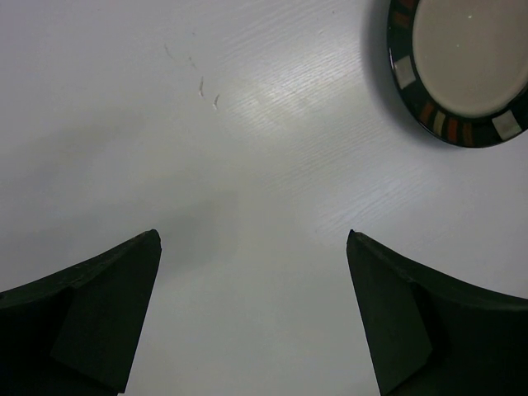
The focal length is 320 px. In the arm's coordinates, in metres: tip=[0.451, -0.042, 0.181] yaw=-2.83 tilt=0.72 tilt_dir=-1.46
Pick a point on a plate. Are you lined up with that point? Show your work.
Plate: pixel (459, 53)
Where the gripper would land if lowered vertically: (228, 189)
Offset right in the picture ≈ 0.233 m
Offset up in the picture ≈ 0.134 m
Picture right, in the arm's axes = (cos(yaw), sin(yaw)) = (cos(-2.83), sin(-2.83)) = (-0.952, -0.307)
Picture up, in the arm's axes = (-sin(yaw), cos(yaw)) = (0.307, -0.952)
Move = offset right · picture right + offset up · picture up = 0.233 · (-0.952, -0.307) + 0.134 · (0.307, -0.952) = (-0.181, -0.199) m
New position = tip + move = (0.451, -0.042) + (-0.181, -0.199) = (0.270, -0.241) m
Distance to move = √((-0.181)² + (-0.199)²) = 0.269 m
Lined up (within 0.02 m)? 0.269 ≥ 0.02, so no
